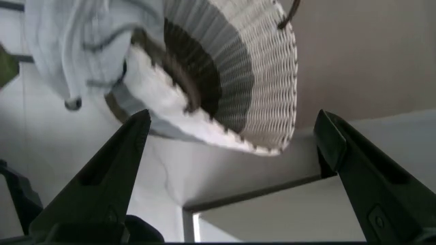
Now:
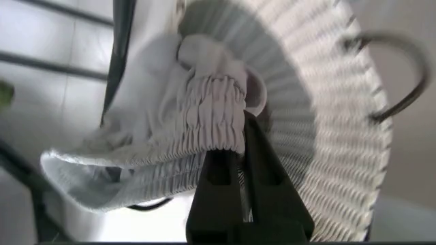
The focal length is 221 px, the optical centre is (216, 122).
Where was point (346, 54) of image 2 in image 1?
out of view
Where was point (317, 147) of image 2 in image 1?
[254, 71]
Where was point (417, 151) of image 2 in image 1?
[345, 75]
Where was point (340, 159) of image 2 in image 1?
[270, 70]
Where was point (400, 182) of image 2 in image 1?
[341, 104]
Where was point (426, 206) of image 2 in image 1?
[363, 116]
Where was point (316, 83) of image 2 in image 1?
[238, 17]
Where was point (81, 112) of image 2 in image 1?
[43, 94]
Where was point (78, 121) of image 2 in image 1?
[41, 103]
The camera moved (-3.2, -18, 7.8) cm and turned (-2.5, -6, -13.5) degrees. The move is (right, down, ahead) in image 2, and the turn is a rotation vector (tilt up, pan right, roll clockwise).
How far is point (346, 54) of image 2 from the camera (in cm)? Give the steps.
Match in image 1: out of view, so can't triangulate
Depth ≈ 35.9 cm
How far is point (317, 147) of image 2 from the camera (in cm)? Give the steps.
Match in image 1: (254, 71)
Lens distortion: small
With the camera's turn undone = (254, 71) rotated by (2.5, 6, 13.5) degrees = (291, 73)
Parallax in y = 73 − 147 = -74 px
Pixels from centre = 73 − 122 = -49 px
Depth = (focal length × move down − pixels from centre × move ahead) / parallax = (221 × (-18) − (-49) × 7.8) / (-74) = (-3978 − (-382.2)) / (-74) = -3595.8 / (-74) = 48.6 cm
